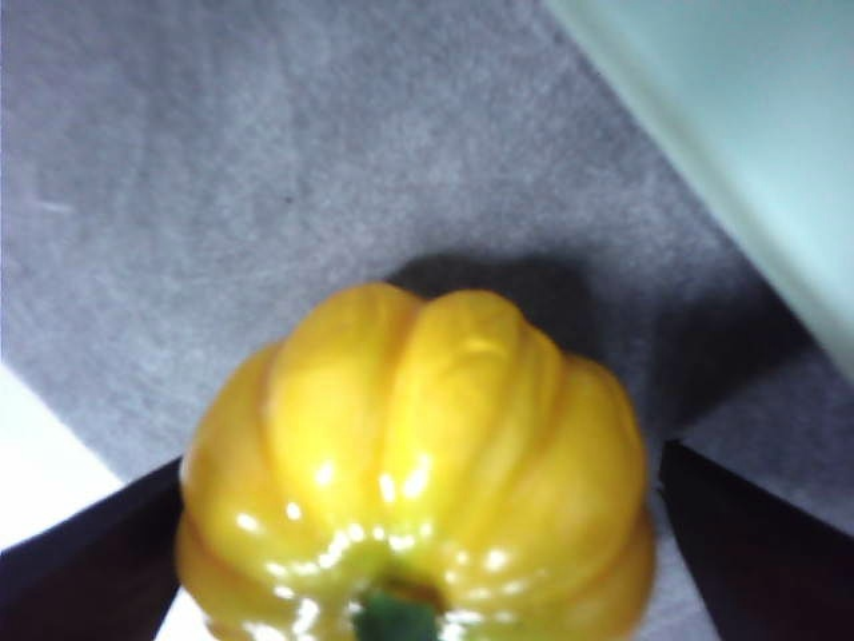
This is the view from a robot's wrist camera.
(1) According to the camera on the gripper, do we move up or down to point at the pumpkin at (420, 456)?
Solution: up
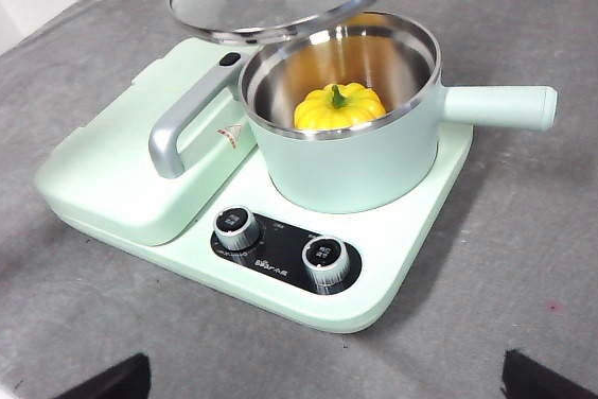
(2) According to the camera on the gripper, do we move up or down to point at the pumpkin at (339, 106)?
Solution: up
